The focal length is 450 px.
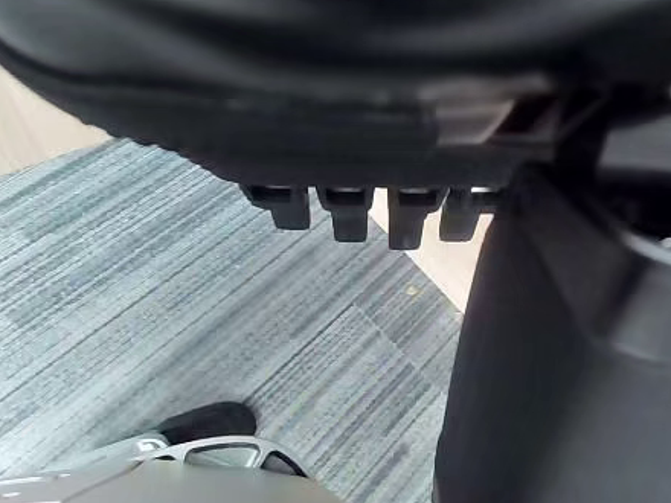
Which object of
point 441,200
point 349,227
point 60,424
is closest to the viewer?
point 441,200

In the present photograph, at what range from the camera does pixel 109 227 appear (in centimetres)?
61.9

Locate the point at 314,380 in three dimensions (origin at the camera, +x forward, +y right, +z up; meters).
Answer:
(0.600, -0.027, -0.173)

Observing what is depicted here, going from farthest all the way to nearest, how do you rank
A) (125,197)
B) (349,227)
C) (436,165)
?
1. (125,197)
2. (349,227)
3. (436,165)

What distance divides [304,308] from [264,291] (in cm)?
5.8

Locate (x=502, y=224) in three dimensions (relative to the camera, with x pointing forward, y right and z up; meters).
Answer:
(0.060, 0.023, 0.004)

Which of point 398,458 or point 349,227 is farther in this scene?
point 398,458

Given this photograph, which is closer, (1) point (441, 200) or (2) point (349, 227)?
(1) point (441, 200)

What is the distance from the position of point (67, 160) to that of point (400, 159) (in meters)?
0.67

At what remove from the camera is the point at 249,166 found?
0.247ft

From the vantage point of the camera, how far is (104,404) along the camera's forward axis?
0.55 metres

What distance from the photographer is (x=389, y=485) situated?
0.57m

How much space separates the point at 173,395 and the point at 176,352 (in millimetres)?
52

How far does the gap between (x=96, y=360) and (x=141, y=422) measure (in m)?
0.09

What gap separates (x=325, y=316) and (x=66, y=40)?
0.59m

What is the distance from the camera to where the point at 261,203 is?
0.12m

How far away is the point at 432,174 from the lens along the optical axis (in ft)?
0.24

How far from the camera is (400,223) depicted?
129 mm

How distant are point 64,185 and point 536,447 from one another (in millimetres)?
690

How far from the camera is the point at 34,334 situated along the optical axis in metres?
0.56

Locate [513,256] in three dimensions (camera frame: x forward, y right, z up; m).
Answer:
(0.055, 0.022, -0.001)

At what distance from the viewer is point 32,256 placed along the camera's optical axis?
589mm
